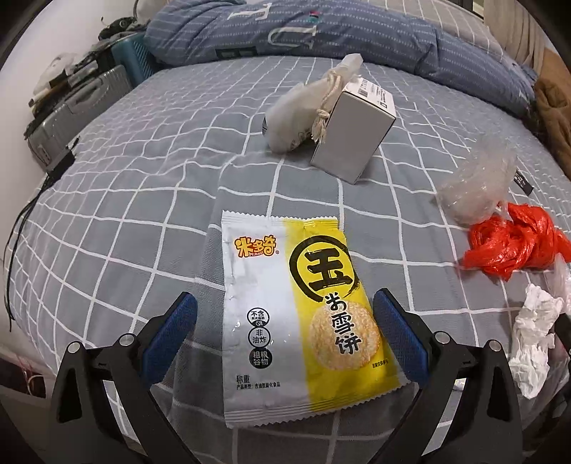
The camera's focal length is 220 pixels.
Does the flat rice-cracker wrapper at pixel x=299, y=314 appear closer to the camera than pixel x=107, y=132 in this picture? Answer in JSON.

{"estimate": true}

